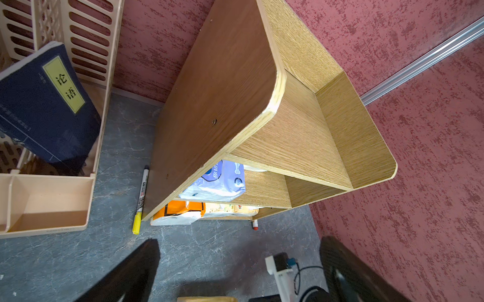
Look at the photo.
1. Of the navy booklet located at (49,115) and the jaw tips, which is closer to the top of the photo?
The navy booklet located at (49,115)
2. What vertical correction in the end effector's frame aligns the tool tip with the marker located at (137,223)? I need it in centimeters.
Down: 20.1 centimeters
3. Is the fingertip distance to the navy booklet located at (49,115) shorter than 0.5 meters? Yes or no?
Yes
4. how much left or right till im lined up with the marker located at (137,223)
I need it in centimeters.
Left: 21.6 centimeters
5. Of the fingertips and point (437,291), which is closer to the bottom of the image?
Point (437,291)
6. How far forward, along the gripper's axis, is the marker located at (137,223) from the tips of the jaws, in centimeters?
18.9 centimeters
